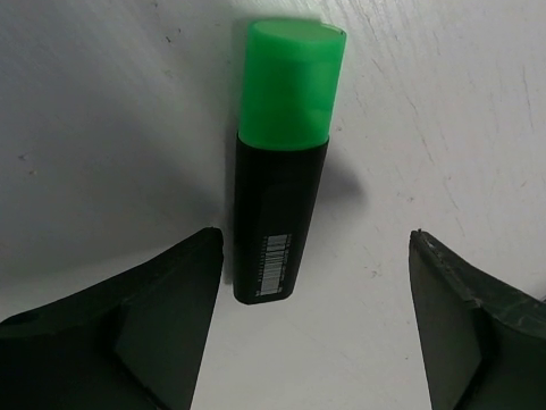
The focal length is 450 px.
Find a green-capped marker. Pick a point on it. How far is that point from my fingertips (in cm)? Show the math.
Where the fingertips would meet: at (313, 239), depth ≈ 14.9 cm
Green-capped marker: at (294, 55), depth ≈ 11.0 cm
Forward = object depth − fingertip depth = 11.0 − 14.9 = -3.9 cm
Right of the fingertips ≈ -0.3 cm
Down from the fingertips ≈ -5.0 cm
Total distance = √(forward² + right² + down²) = √((-3.9)² + (-0.3)² + (-5.0)²) = 6.3 cm
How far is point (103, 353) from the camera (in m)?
0.07
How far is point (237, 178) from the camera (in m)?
0.14
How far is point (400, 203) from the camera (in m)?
0.18
